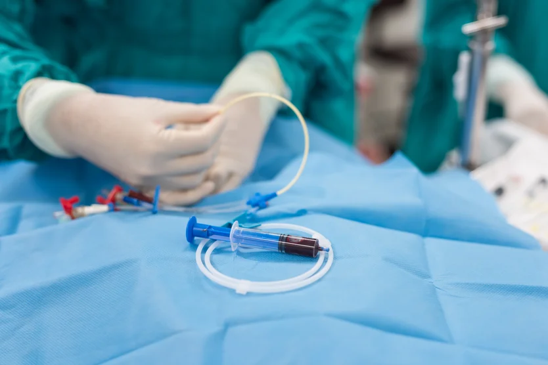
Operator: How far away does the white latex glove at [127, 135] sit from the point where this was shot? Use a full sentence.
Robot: The camera is separated from the white latex glove at [127, 135] by 48.2 cm.
